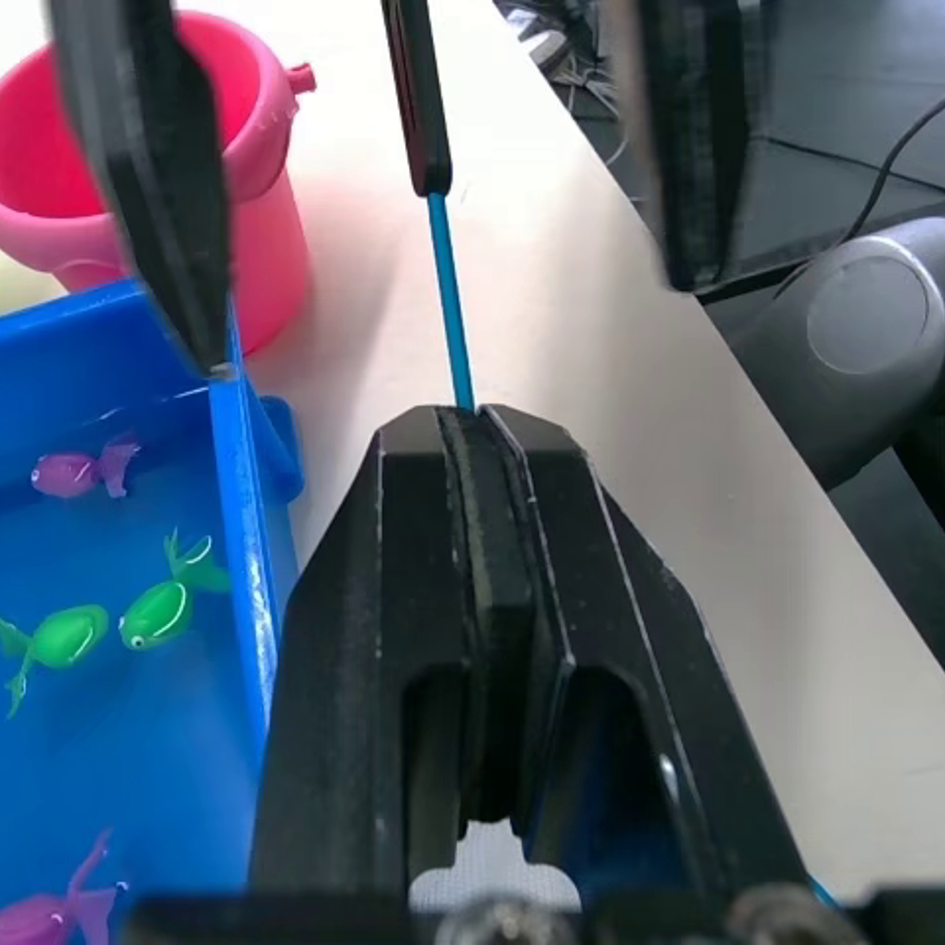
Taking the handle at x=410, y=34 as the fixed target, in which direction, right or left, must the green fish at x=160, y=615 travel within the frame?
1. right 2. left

1

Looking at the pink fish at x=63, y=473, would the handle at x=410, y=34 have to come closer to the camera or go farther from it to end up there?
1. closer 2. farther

2

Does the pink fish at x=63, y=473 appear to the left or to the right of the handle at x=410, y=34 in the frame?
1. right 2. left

2

